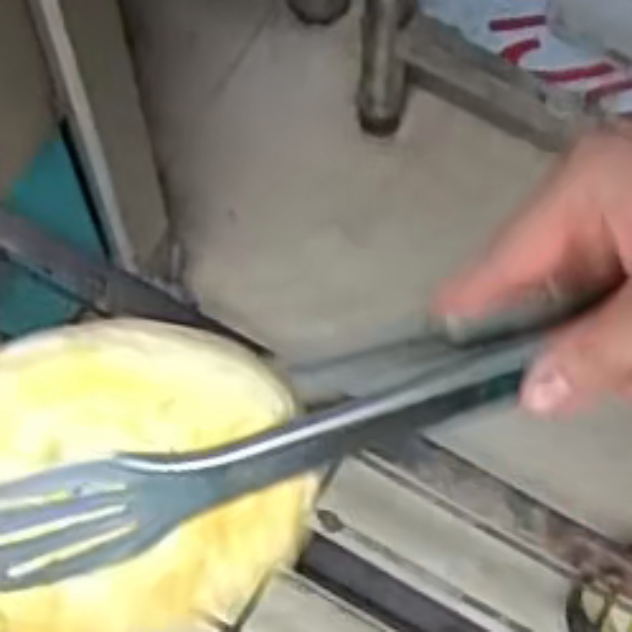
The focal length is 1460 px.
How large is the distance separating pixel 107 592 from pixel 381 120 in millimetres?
931

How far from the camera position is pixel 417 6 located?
116.3 centimetres

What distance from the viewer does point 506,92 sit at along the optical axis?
1.157 meters

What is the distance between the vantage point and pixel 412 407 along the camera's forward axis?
1.427ft

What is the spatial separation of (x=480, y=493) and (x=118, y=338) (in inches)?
6.35

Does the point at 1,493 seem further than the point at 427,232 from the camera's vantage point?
No

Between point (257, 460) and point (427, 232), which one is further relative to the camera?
point (427, 232)

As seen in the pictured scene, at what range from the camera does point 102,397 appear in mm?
405

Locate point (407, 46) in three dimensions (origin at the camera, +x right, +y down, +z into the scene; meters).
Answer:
(0.073, -0.214, 1.168)

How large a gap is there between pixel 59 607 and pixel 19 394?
0.075 metres

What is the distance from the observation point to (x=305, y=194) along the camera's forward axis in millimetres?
1321

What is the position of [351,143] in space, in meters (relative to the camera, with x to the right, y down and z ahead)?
(0.033, -0.157, 1.336)

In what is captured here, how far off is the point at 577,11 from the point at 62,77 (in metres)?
0.450

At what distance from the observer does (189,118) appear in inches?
51.71

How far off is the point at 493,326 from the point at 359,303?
32.32 inches

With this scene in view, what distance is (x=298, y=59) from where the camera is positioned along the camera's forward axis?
4.427 ft

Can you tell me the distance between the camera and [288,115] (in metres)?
1.336

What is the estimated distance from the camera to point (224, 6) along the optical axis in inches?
55.04

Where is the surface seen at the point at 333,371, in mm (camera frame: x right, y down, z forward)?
(6, 18, 459)

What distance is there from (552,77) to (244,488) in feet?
2.542
